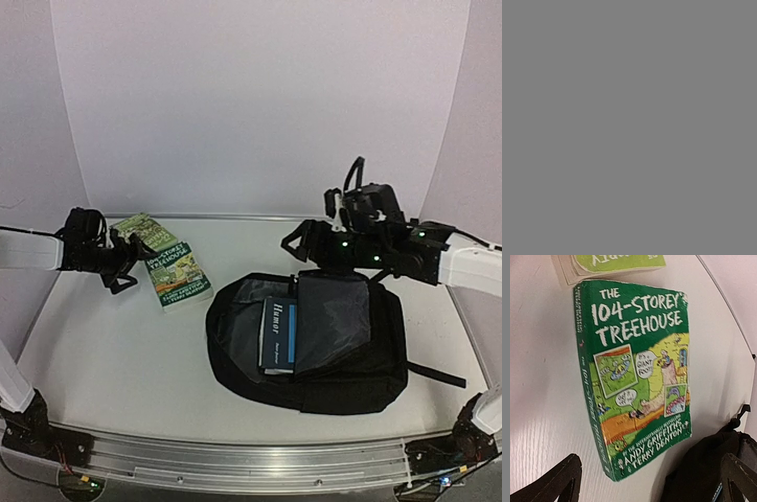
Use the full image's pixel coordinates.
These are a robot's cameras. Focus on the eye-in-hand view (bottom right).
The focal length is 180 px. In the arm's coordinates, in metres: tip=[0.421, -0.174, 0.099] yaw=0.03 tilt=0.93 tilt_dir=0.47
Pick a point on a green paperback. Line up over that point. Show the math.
Green paperback: at (639, 373)
Where the gripper would land: (579, 424)
Gap right in the picture ≈ 0.054 m
Gap up in the picture ≈ 0.045 m
Picture right, in the arm's axes = (cos(yaw), sin(yaw)) = (cos(0.03), sin(0.03)) = (1.000, 0.030)
Picture up, in the arm's axes = (-sin(yaw), cos(yaw)) = (-0.030, 1.000)
Move = gap right × picture right + gap up × picture up = 0.054 × (1.000, 0.030) + 0.045 × (-0.030, 1.000) = (0.053, 0.047) m
Goal = tip + move = (0.421, -0.174) + (0.053, 0.047) = (0.474, -0.127) m
Length of the move = √(0.053² + 0.047²) = 0.071 m
Lined up already (within 0.02 m)? 0.071 ≥ 0.02, so no
